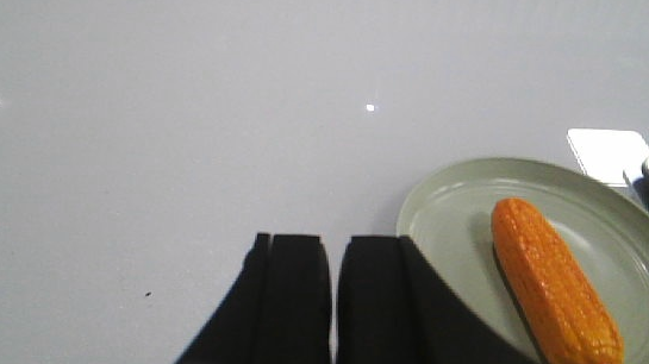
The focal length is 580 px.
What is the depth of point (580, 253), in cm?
42.5
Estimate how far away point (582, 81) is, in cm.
63.6
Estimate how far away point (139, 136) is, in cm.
51.7
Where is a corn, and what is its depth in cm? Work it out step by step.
Location: (578, 337)
Edge pixels: (521, 311), (582, 274)
Span in pixels = √((582 − 521)² + (311 − 274)²) = 71 px
Actual span ≈ 4.4 cm
Depth = focal length × actual span ÷ span in pixels = 580 × 4.4 ÷ 71 = 35.9 cm
